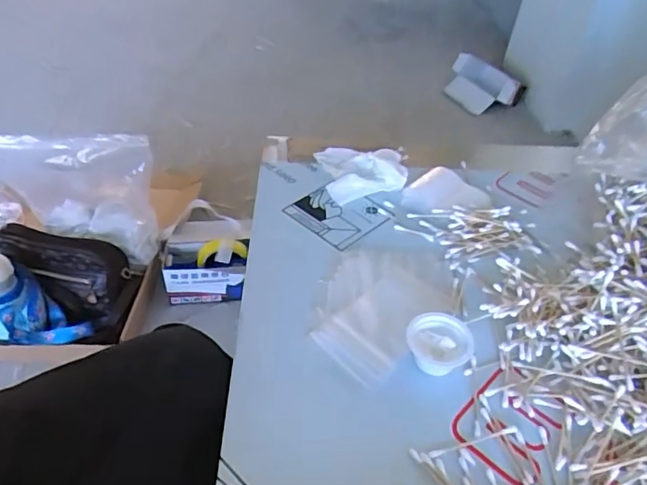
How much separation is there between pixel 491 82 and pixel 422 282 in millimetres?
1456

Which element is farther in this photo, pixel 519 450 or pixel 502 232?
pixel 502 232

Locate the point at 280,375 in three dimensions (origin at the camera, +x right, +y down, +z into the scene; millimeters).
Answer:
(-37, 112, 447)

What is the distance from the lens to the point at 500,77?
5.843 feet

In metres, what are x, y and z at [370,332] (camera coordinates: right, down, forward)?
(0.042, 0.081, 0.475)

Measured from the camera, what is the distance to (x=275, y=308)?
502 mm

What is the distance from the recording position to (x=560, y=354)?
1.473ft

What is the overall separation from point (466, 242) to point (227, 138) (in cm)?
103.8

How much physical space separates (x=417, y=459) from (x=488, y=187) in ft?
1.199

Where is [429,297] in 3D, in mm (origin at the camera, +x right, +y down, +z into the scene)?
(101, 52, 505)

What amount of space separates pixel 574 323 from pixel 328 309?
0.706ft

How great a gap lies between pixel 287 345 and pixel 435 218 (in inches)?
8.95

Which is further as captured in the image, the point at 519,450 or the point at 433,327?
the point at 433,327

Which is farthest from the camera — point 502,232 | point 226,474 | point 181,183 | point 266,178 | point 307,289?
point 181,183

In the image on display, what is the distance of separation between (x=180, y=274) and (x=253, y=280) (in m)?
0.536

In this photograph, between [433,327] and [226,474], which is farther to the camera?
[433,327]

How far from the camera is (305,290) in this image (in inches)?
20.18

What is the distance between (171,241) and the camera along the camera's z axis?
3.630 ft

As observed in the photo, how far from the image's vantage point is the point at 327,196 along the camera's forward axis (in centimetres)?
61.0

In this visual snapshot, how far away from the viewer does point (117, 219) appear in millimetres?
993

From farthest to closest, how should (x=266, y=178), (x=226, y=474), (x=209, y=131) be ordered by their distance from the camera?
(x=209, y=131)
(x=266, y=178)
(x=226, y=474)

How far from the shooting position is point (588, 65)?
155.8cm

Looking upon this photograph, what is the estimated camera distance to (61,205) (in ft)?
3.394
